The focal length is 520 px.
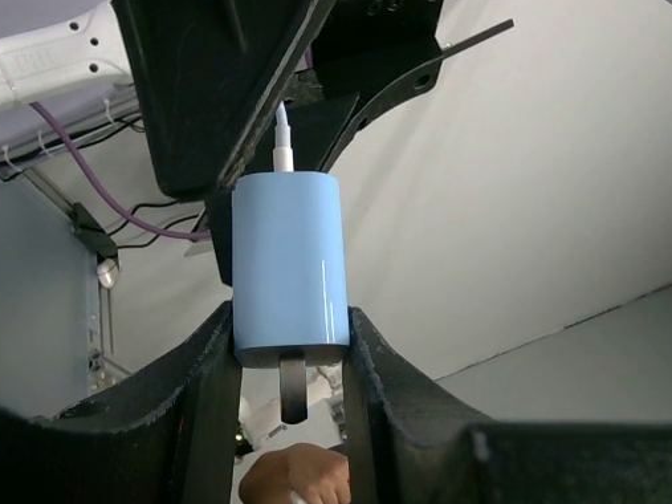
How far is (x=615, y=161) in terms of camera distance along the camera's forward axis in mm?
1497

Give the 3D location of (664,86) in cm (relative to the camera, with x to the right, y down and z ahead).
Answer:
(82.1, -41.2, 131.3)

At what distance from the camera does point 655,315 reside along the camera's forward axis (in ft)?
7.703

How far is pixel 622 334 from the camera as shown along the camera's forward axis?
2321mm

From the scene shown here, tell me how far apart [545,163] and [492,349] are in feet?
3.815

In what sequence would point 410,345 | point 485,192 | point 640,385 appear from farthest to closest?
point 640,385 → point 410,345 → point 485,192

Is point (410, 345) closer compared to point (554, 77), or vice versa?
point (554, 77)

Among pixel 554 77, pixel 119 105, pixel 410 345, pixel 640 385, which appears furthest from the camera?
pixel 640 385

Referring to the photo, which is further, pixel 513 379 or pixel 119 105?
pixel 513 379

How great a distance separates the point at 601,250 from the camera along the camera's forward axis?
191.1 cm

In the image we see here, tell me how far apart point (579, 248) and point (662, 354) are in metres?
0.808

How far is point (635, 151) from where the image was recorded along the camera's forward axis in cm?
149.3

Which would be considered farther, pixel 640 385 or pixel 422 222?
pixel 640 385

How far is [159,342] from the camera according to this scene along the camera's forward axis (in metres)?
1.414

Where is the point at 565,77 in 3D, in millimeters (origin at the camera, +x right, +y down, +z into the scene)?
(515, -392, 1177)

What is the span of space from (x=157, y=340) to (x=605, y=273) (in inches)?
67.19

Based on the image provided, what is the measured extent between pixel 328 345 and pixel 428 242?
1426mm

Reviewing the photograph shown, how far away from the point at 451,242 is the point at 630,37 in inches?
26.32

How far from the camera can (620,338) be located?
2310 mm

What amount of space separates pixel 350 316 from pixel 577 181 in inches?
61.48

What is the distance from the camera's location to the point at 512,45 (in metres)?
1.054

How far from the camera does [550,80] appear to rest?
1169 mm

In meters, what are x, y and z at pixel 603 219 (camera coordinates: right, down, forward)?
(0.887, -0.108, 1.741)
